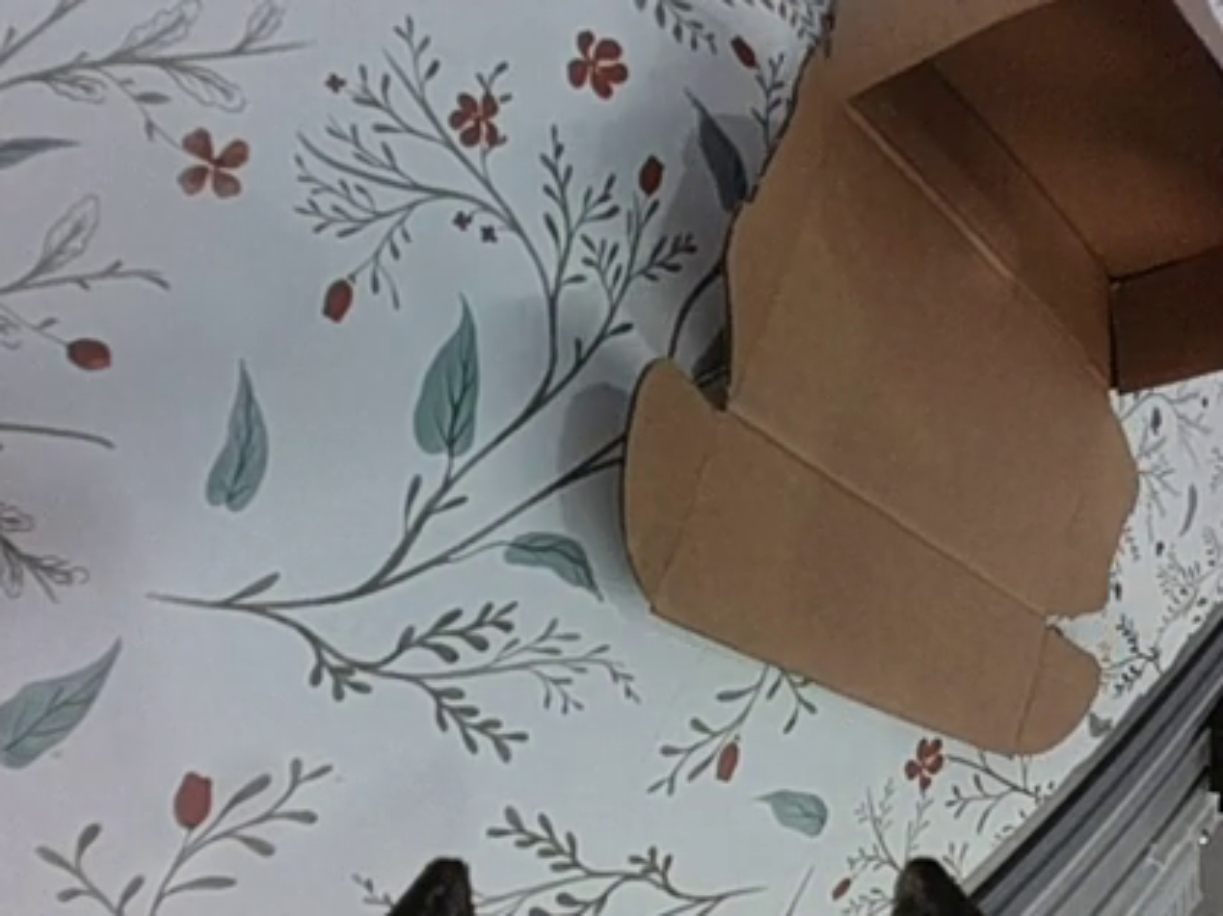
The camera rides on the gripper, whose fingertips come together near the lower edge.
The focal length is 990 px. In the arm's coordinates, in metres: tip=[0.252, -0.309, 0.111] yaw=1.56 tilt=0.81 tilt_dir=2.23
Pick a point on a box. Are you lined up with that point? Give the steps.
Box: at (996, 229)
Going straight down, the gripper lands at: (324, 686)
Gap right in the picture ≈ 0.209 m
Gap up in the picture ≈ 0.114 m
Picture right, in the arm's axes = (cos(yaw), sin(yaw)) = (cos(1.56), sin(1.56)) = (0.011, 1.000)
Picture up, in the arm's axes = (-sin(yaw), cos(yaw)) = (-1.000, 0.011)
Move = gap right · picture right + gap up · picture up = 0.209 · (0.011, 1.000) + 0.114 · (-1.000, 0.011) = (-0.112, 0.210) m
Target = tip + move = (0.252, -0.309) + (-0.112, 0.210) = (0.140, -0.099) m
Distance to move = √((-0.112)² + 0.210²) = 0.238 m
Lined up (within 0.02 m)? 0.238 ≥ 0.02, so no
